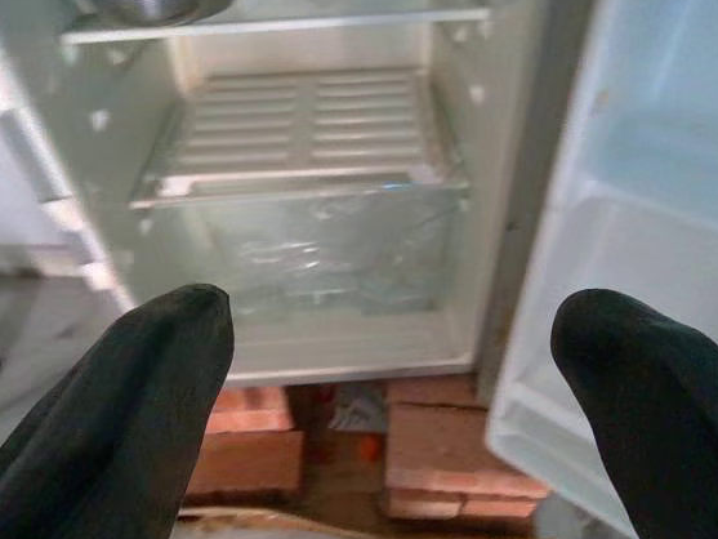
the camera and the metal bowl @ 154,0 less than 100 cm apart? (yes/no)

yes

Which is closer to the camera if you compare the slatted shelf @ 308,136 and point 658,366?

point 658,366

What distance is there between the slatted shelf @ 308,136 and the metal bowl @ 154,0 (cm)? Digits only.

21.5

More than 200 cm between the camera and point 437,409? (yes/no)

no

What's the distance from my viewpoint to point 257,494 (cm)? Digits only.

74.9

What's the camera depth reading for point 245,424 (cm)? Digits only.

78.6

